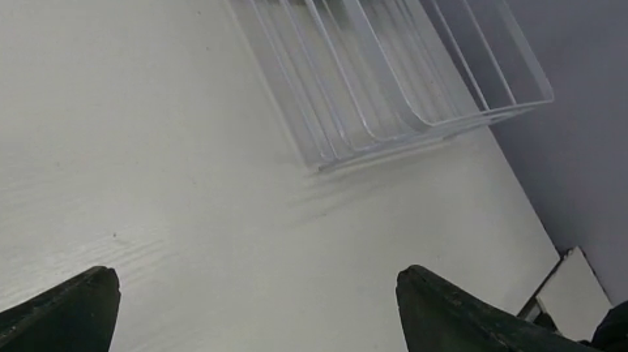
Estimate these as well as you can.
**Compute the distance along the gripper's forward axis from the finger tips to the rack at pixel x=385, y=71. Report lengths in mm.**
The rack at pixel x=385, y=71 is 206 millimetres ahead.

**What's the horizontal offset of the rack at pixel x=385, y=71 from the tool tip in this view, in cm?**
Best guess: 7.8 centimetres to the right.

